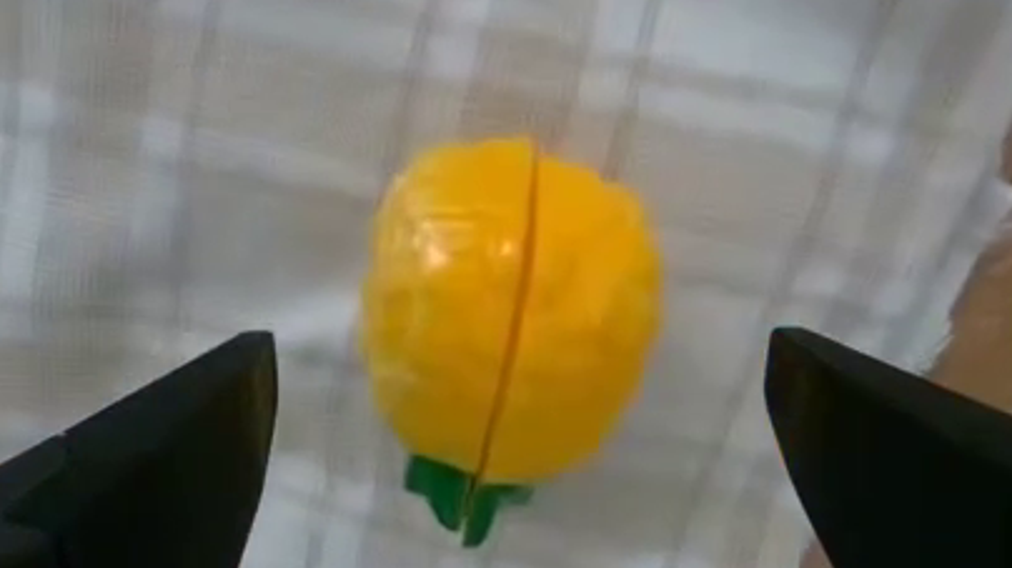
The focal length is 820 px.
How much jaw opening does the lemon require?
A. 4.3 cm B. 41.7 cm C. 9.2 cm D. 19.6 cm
A
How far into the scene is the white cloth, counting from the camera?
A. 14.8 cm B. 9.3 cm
A
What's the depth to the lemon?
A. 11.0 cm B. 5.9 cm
A
